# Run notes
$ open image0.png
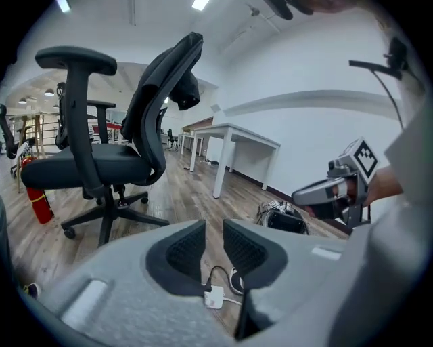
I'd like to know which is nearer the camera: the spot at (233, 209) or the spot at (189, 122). The spot at (233, 209) is closest.
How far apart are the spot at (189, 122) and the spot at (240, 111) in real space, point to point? Just about 10.7 ft.
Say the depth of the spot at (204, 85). 7.3 ft.
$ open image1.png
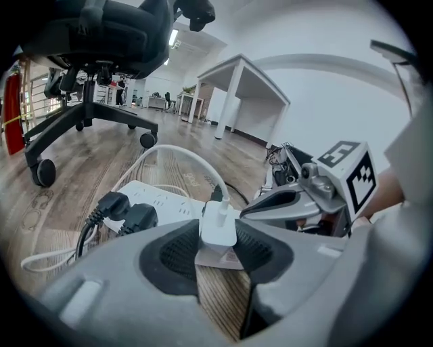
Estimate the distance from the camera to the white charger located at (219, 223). 0.3 ft, roughly.
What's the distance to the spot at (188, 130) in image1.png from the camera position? Estimated at 2.9 ft.
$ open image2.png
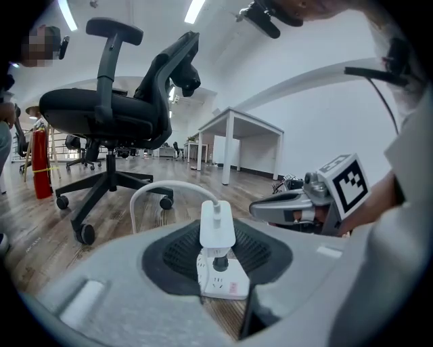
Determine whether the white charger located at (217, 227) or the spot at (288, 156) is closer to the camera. The white charger located at (217, 227) sits closer.
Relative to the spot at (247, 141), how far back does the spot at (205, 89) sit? 1.3 ft, approximately.
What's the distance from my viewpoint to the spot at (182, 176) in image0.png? I'd say 4.7 ft.
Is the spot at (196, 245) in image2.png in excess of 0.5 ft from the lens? no
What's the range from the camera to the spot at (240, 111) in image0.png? It's roughly 6.6 ft from the lens.
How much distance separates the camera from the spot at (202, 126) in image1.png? The spot at (202, 126) in image1.png sits about 4.7 ft away.
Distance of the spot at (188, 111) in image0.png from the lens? 15.2 ft from the camera.
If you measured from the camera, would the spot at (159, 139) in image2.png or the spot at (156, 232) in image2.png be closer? The spot at (156, 232) in image2.png is closer to the camera.
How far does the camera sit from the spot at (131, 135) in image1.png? Its depth is about 1.4 ft.
